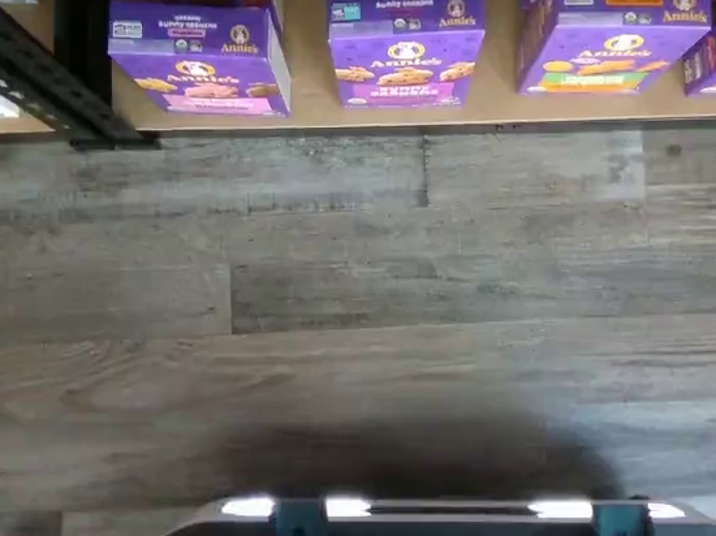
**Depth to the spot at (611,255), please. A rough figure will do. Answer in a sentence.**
The depth at the spot at (611,255) is 930 millimeters.

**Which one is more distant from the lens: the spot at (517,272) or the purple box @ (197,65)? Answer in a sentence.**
Comparing the purple box @ (197,65) and the spot at (517,272), the more distant object is the spot at (517,272).

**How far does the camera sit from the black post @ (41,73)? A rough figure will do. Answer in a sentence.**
Relative to the camera, the black post @ (41,73) sits at a depth of 710 millimeters.

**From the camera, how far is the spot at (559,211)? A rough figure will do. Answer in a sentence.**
The z-distance from the camera to the spot at (559,211) is 938 millimeters.

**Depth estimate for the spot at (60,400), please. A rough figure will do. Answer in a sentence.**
From the lens, the spot at (60,400) is about 939 millimeters away.

